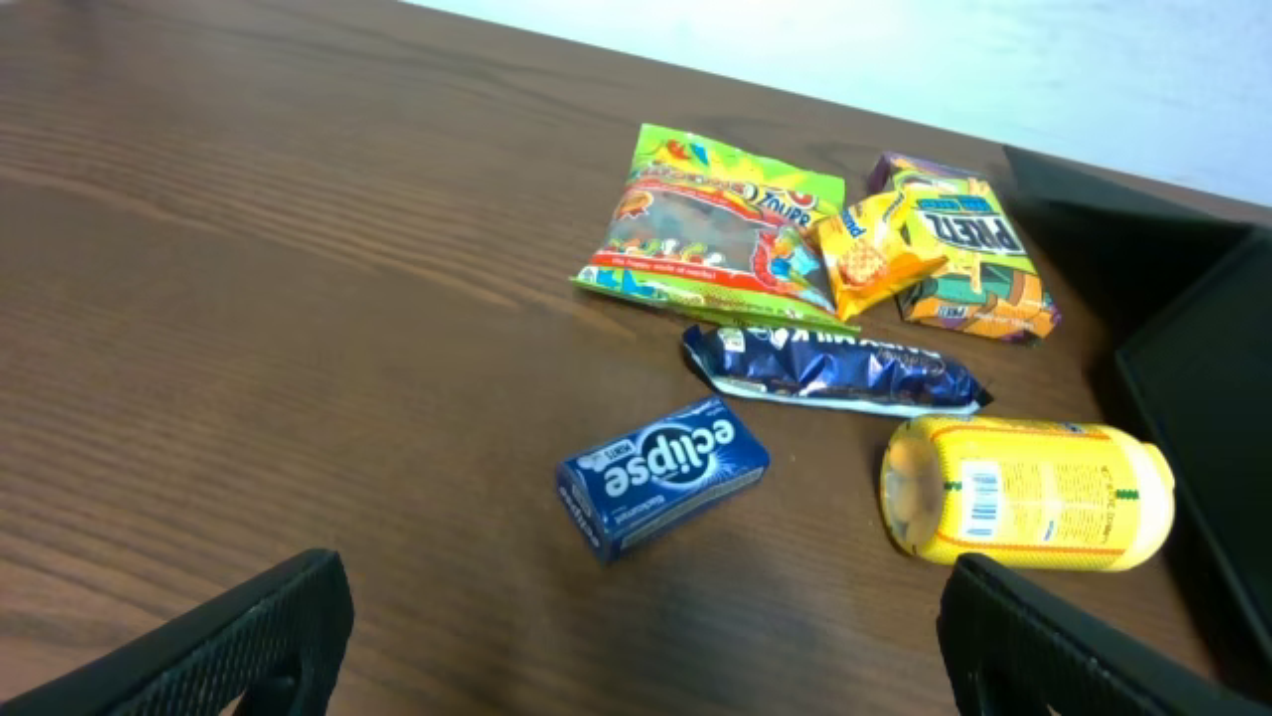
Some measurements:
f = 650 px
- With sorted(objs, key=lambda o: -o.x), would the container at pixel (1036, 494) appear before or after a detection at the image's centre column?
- Before
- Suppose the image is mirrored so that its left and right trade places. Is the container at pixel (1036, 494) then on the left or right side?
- Left
